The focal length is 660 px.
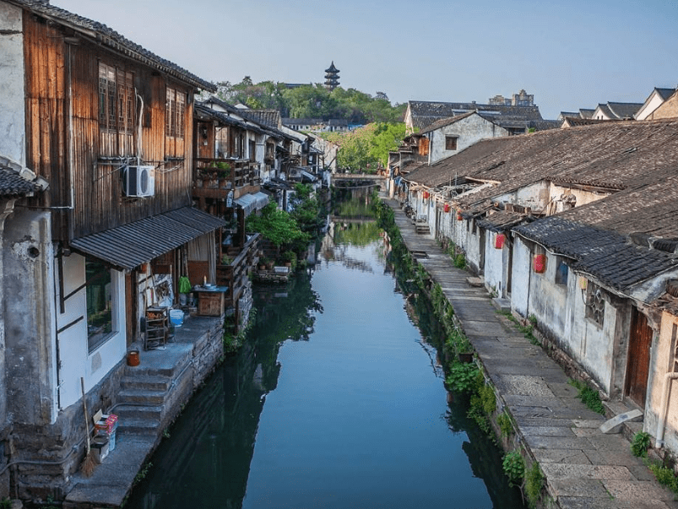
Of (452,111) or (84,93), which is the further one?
(452,111)

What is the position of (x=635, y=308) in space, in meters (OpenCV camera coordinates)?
(4.78, 0.87, 10.67)

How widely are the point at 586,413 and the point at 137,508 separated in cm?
747

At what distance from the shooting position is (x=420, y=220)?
4316cm

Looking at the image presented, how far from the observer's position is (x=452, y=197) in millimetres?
25969

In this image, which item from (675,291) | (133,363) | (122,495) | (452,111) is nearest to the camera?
(675,291)

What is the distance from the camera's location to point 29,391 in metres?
9.06

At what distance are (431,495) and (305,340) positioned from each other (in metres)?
9.48

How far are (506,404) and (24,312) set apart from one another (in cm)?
792

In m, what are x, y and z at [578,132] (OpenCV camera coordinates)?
(9.42, -4.78, 26.00)

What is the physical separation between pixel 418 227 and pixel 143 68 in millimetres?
27840

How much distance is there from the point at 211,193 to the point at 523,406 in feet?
31.1

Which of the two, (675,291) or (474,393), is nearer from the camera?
(675,291)

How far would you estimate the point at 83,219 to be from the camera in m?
9.76

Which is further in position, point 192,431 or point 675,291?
point 192,431

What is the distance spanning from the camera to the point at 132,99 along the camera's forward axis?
1205 cm

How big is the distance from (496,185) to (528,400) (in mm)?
12599

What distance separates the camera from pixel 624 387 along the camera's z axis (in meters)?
11.0

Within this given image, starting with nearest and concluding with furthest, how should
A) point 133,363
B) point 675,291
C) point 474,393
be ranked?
point 675,291
point 133,363
point 474,393

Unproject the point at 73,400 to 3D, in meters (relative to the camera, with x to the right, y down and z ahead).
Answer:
(-3.91, 2.15, 9.76)

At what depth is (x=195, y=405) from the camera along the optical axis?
13.9 metres

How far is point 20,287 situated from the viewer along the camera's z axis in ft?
28.9

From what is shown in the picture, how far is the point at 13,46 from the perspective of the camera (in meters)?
8.74
